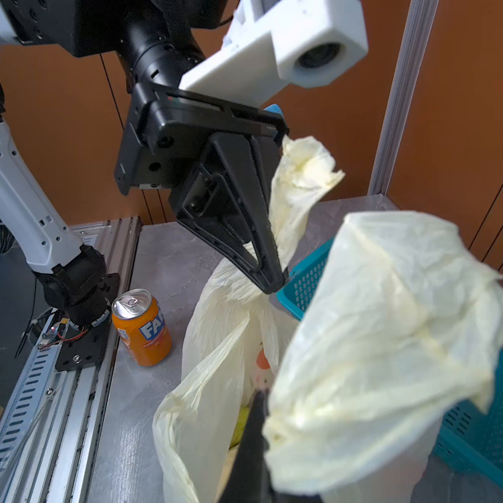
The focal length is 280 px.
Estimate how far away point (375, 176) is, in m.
0.868
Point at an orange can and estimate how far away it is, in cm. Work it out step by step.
Location: (138, 318)
Edge pixels: (125, 292), (159, 361)
Apparent span = √((159 − 125)² + (361 − 292)²) = 77 px
Real span ≈ 12.1 cm
Depth = focal length × real span ÷ apparent span = 280 × 12.1 ÷ 77 = 44.0 cm
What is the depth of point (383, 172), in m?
0.858
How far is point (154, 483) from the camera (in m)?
0.357
